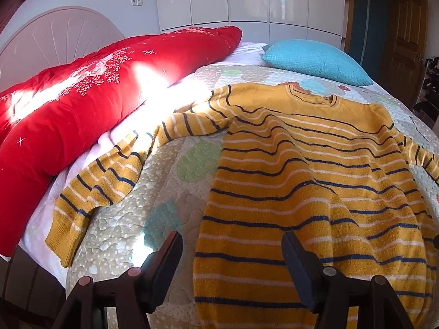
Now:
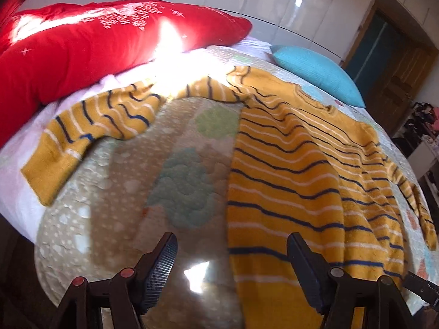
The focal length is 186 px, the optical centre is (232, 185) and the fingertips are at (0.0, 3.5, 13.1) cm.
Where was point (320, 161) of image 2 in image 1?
[302, 184]
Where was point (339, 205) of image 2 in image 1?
[327, 234]
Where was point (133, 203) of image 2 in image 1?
[123, 261]
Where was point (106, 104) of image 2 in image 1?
[100, 169]
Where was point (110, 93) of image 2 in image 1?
[98, 161]
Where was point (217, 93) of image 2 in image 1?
[196, 129]
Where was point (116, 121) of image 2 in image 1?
[105, 190]
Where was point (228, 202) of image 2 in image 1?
[195, 254]
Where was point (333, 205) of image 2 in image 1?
[318, 237]
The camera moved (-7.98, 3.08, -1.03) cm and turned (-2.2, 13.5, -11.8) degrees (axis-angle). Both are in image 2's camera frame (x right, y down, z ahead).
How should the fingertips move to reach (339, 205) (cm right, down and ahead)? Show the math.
In image 1: (327, 234)
Lens distortion: too large to triangulate
Depth ≈ 17.8 cm
Right of the camera ≈ 11.7 cm
Down from the camera ≈ 2.1 cm
From the fingertips = (right, down, depth) - fingertips = (11.7, 2.1, 17.8) - (0.0, 3.5, 13.1) = (11.7, -1.4, 4.7) cm
Between the fingers? no
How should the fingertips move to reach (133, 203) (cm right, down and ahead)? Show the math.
In image 1: (123, 261)
Lens distortion: too large to triangulate
Depth ≈ 13.9 cm
Right of the camera ≈ -8.2 cm
Down from the camera ≈ 1.5 cm
From the fingertips = (right, down, depth) - fingertips = (-8.2, 1.5, 13.9) - (0.0, 3.5, 13.1) = (-8.2, -2.0, 0.8) cm
Between the fingers? no
